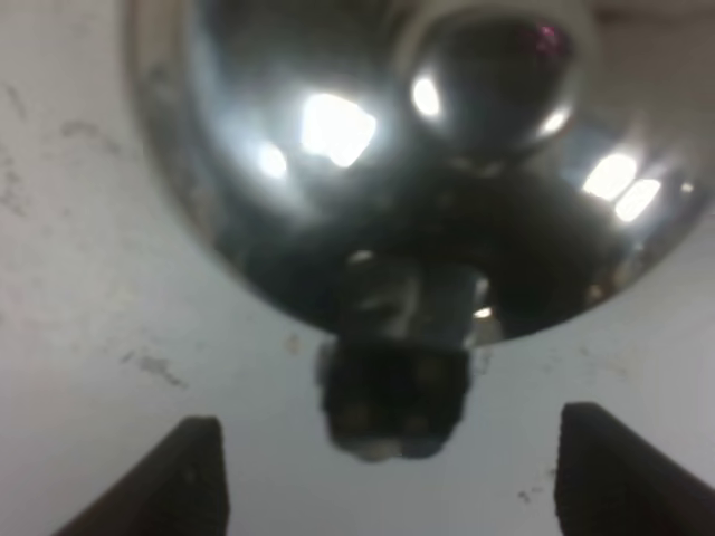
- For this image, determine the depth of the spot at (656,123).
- 16.3 centimeters.
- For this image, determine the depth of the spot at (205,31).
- 15.3 centimeters.
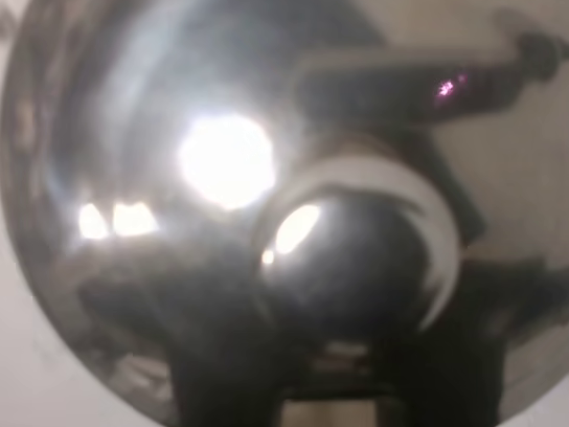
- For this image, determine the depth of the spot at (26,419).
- 23.9 centimeters.
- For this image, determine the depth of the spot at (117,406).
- 24.4 centimeters.
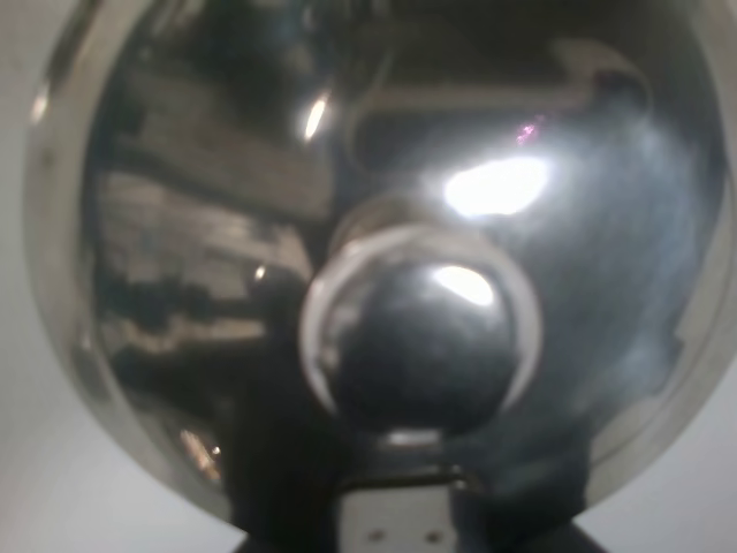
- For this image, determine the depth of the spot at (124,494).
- 22.5 centimeters.
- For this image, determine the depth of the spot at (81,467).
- 20.4 centimeters.
